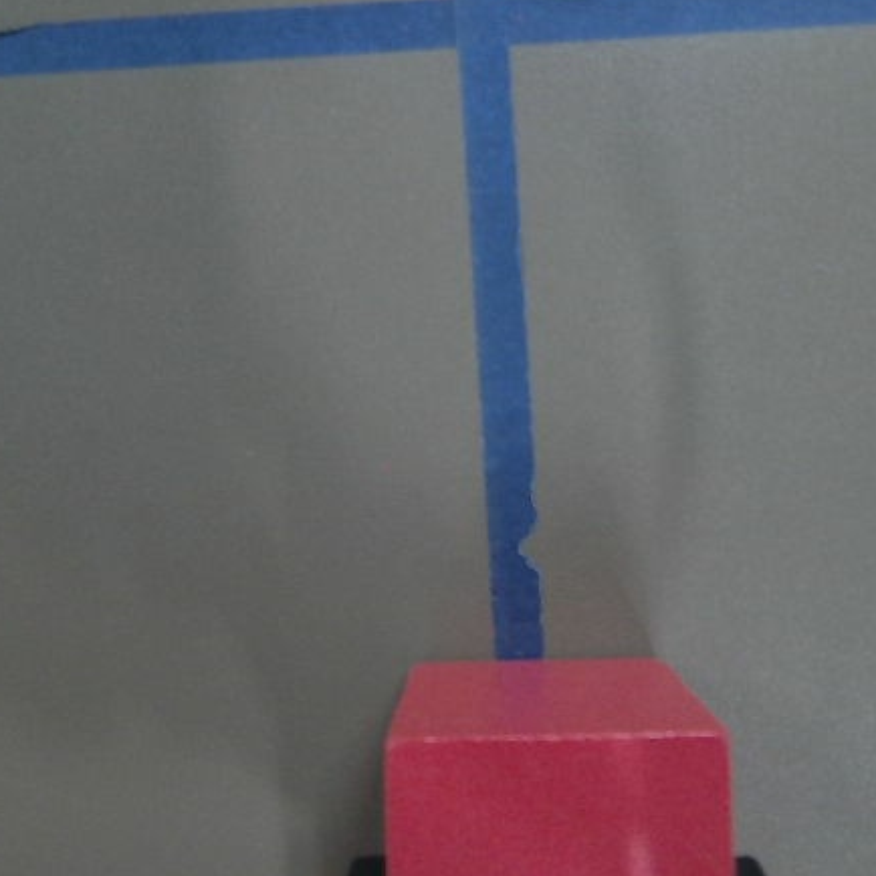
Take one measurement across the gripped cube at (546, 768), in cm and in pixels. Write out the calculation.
True size ≈ 5.0 cm
Opposite edges: (386, 768), (729, 768)
Apparent size = 729 − 386 = 343 px
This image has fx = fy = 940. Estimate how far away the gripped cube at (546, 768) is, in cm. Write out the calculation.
Depth = focal length × true size ÷ apparent size = 940 × 5.0 ÷ 343 = 13.7 cm
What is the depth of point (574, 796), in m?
0.13
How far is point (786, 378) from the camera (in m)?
0.19
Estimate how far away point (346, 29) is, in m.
0.18
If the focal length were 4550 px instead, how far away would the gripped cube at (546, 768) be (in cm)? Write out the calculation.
Depth = focal length × true size ÷ apparent size = 4550 × 5.0 ÷ 343 = 66.3 cm
